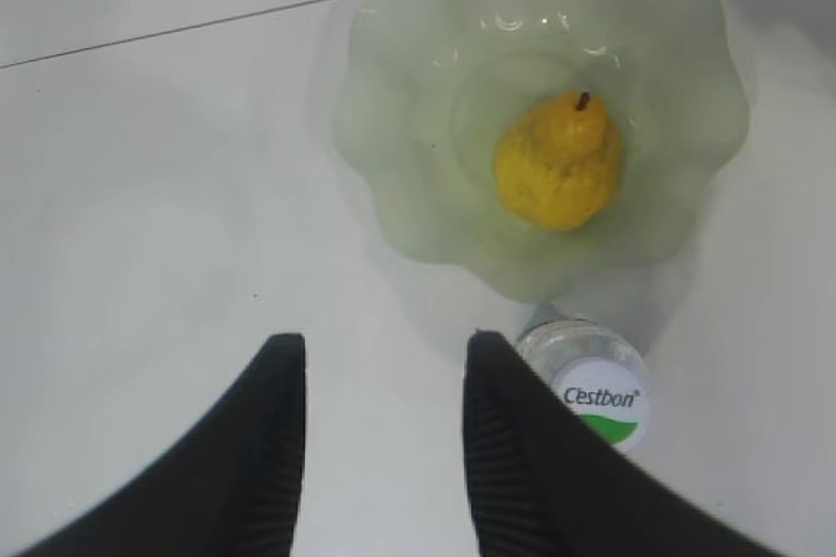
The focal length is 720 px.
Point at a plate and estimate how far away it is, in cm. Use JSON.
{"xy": [399, 133], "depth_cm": 43.4}
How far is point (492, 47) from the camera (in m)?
0.451
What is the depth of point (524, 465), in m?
0.081
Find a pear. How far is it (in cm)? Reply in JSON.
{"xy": [559, 162], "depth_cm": 36.4}
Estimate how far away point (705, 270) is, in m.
0.406
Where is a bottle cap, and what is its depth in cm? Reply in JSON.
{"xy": [600, 398], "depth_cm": 23.8}
